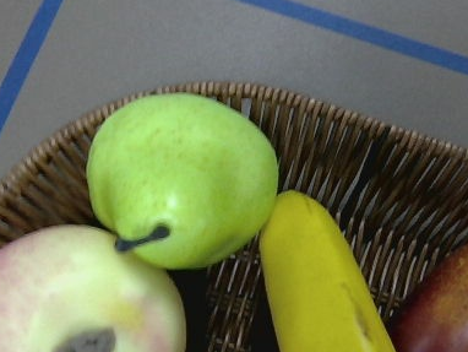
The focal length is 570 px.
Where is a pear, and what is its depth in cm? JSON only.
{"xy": [180, 174], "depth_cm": 19.6}
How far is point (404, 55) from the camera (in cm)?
30.4
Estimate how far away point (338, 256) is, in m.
0.215
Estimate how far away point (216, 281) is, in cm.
26.6
